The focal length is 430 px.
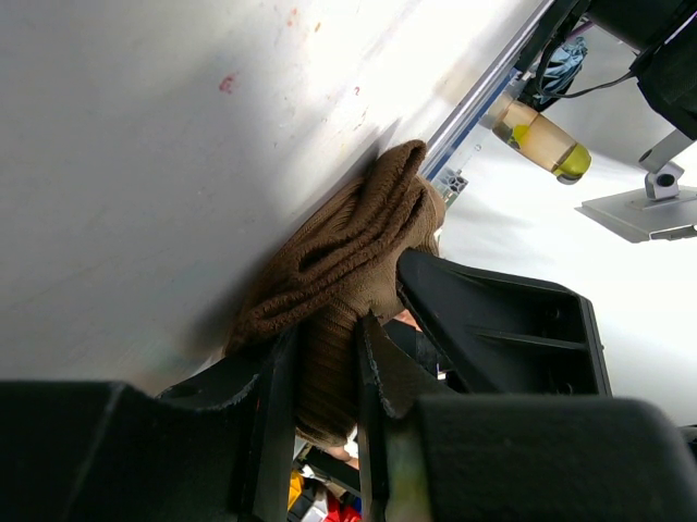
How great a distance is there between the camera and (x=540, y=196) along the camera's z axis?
3.393 ft

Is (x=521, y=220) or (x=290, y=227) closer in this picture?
(x=290, y=227)

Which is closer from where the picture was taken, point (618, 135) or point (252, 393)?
point (252, 393)

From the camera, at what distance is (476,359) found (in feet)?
0.469

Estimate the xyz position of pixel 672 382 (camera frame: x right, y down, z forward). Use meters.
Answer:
(0.899, 0.327, 1.163)

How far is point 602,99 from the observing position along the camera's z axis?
2.611 feet

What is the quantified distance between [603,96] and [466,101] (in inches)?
28.74

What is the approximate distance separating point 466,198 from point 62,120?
119.0 centimetres

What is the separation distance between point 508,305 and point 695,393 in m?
1.360

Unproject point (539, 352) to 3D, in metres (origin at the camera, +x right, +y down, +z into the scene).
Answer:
(0.073, 0.034, 0.160)

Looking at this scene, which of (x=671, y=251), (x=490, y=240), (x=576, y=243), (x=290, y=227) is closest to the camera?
(x=290, y=227)

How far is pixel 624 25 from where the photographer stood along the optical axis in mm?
315

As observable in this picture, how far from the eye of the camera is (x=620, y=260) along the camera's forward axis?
1031 millimetres

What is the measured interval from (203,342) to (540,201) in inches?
42.41

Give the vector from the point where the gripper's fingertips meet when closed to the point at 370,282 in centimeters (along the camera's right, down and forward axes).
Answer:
(1.3, -1.2, -1.9)

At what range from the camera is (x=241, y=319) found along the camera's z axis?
0.112 meters

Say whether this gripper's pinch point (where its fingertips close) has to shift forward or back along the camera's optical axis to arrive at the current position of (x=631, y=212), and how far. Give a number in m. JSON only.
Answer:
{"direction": "forward", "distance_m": 0.527}

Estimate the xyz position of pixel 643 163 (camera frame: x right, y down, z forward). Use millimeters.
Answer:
(493, -167, 702)

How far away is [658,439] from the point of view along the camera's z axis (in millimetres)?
30

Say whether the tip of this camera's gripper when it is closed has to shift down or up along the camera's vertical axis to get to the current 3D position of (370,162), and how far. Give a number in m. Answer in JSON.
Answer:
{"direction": "up", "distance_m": 0.052}

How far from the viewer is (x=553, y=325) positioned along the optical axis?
16.7cm

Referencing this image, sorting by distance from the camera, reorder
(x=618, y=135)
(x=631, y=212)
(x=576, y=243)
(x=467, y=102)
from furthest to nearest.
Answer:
(x=576, y=243), (x=618, y=135), (x=631, y=212), (x=467, y=102)

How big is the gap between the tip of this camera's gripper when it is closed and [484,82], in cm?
17.3

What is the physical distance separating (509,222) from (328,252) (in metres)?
1.113

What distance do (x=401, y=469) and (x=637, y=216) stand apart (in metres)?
0.755

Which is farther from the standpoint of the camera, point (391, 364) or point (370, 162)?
point (370, 162)

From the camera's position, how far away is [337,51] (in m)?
0.071
